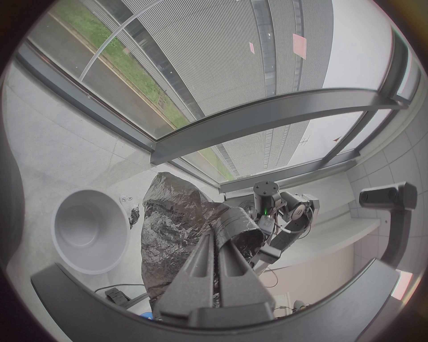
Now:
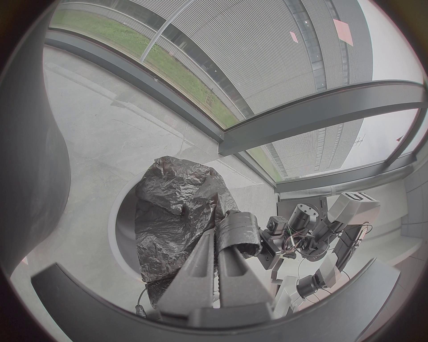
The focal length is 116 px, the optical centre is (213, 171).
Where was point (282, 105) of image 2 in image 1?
[207, 118]
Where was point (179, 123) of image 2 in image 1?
[109, 137]
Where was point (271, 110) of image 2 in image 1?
[197, 122]
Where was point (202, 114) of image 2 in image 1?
[133, 127]
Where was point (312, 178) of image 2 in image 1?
[254, 178]
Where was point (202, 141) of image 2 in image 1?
[133, 152]
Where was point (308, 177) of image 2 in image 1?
[250, 177]
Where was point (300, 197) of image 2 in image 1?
[245, 195]
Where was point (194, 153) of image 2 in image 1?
[124, 165]
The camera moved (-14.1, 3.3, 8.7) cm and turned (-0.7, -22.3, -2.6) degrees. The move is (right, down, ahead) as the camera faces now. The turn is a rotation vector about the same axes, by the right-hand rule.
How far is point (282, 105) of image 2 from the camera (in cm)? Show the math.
Match in image 1: (207, 118)
Lens distortion: too large to triangulate
Estimated depth ≈ 49.9 cm
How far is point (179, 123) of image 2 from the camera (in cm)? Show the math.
Match in image 1: (109, 137)
Lens distortion: too large to triangulate
Estimated depth ≈ 50.7 cm
